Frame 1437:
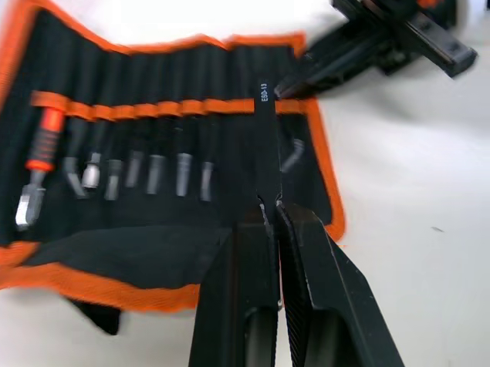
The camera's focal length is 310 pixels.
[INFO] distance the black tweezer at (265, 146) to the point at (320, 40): 12 cm
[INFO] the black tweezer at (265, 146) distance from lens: 11 cm
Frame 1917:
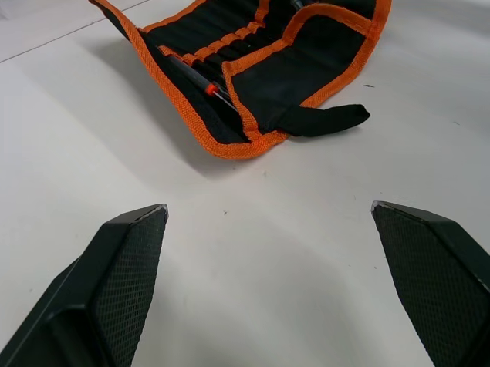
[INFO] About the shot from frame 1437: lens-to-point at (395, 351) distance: 5 cm
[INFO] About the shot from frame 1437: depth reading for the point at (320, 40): 20 cm
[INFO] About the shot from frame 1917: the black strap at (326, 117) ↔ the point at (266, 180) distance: 6 cm
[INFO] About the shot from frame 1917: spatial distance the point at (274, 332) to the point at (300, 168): 9 cm
